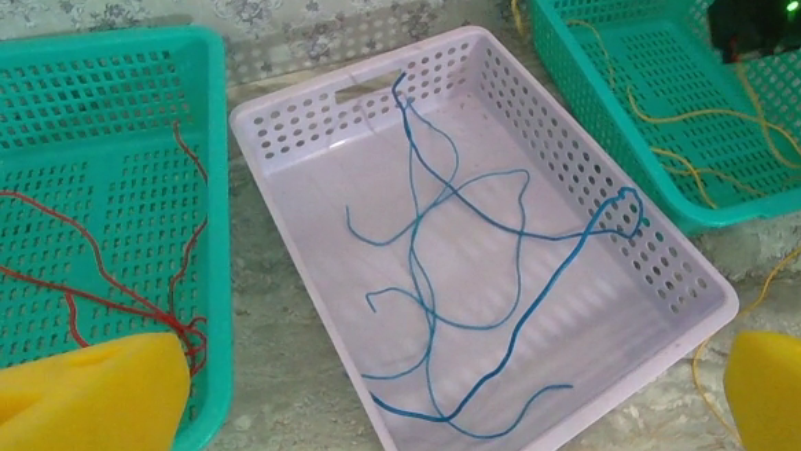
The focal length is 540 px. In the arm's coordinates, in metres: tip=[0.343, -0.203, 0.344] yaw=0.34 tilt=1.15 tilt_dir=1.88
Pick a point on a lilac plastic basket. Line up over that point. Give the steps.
Lilac plastic basket: at (636, 303)
Where the gripper would land: below the picture
Offset right in the picture ≈ 0.176 m
Offset up in the picture ≈ 0.166 m
Picture right, in the arm's axes = (cos(yaw), sin(yaw)) = (cos(0.34), sin(0.34)) = (0.943, 0.333)
Picture up, in the arm's axes = (-sin(yaw), cos(yaw)) = (-0.333, 0.943)
Move = offset right × picture right + offset up × picture up = 0.176 × (0.943, 0.333) + 0.166 × (-0.333, 0.943) = (0.111, 0.215) m
New position = tip + move = (0.343, -0.203) + (0.111, 0.215) = (0.454, 0.012) m
Length of the move = √(0.111² + 0.215²) = 0.242 m
Lined up already (within 0.02 m)? 0.242 ≥ 0.02, so no
